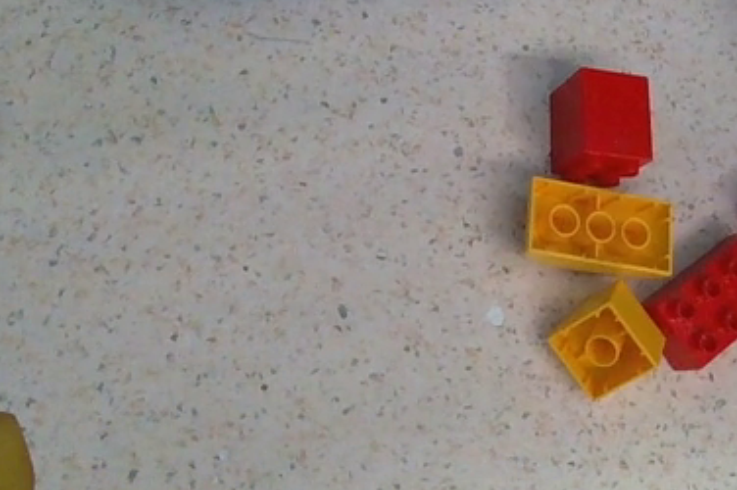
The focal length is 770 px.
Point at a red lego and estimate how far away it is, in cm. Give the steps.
Pixel: (598, 120)
Opposite edges: (601, 69), (601, 187)
Apparent span = 187 - 69 = 118 px
Actual span ≈ 5.0 cm
Distance from the camera = focal length · actual span / apparent span = 770 · 5.0 / 118 = 32.6 cm
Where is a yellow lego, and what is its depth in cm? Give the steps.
Pixel: (598, 226)
Opposite edges: (527, 216), (673, 246)
Apparent span = √((673 - 527)² + (246 - 216)²) = 149 px
Actual span ≈ 6.3 cm
Distance from the camera = focal length · actual span / apparent span = 770 · 6.3 / 149 = 32.6 cm
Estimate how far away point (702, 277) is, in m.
0.32
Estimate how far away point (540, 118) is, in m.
0.34
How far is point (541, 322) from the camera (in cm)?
31.8
